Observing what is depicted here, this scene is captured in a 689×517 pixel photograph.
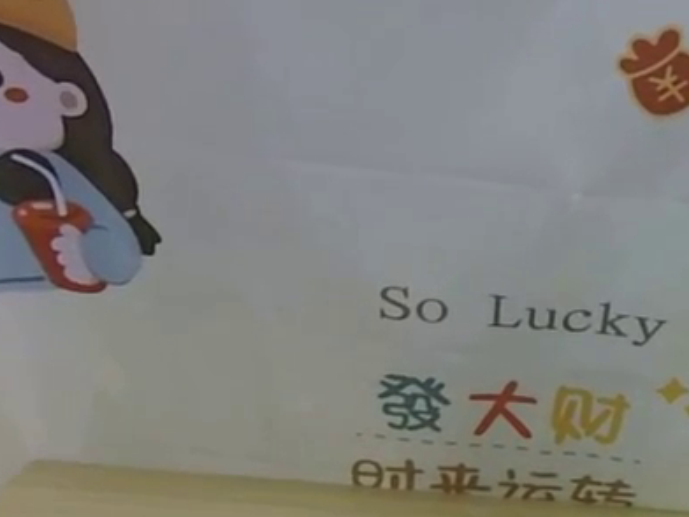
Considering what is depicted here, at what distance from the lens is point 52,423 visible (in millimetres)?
831

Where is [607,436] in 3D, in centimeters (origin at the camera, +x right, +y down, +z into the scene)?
(21.3, 16.3, 71.7)

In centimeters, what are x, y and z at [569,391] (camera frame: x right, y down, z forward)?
(17.6, 11.8, 69.8)

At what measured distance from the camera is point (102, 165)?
0.709 meters

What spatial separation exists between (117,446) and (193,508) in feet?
0.311

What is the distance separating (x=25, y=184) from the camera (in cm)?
74.7

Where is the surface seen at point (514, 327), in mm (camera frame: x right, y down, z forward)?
(127, 58, 672)

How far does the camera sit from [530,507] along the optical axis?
77.2 centimetres

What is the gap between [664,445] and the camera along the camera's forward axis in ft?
2.315

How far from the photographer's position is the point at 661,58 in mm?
536

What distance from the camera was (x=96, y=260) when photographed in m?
0.760

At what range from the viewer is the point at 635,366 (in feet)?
2.195

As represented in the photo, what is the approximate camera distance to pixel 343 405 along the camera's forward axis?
760mm
